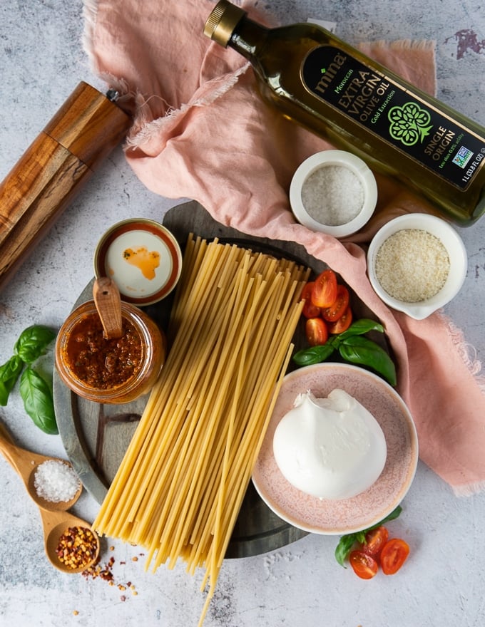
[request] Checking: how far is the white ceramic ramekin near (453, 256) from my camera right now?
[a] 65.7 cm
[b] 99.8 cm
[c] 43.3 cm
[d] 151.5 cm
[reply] [a] 65.7 cm
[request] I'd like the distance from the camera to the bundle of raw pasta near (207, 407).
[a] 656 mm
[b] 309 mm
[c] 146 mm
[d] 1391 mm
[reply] [a] 656 mm
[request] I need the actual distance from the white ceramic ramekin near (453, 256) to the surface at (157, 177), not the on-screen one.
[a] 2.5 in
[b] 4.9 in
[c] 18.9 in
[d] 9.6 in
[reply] [d] 9.6 in
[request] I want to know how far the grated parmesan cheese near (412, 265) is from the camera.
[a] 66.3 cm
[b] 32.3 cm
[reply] [a] 66.3 cm
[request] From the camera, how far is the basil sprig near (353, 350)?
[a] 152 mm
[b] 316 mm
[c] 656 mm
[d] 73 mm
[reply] [c] 656 mm
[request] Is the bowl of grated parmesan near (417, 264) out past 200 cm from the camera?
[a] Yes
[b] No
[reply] [b] No
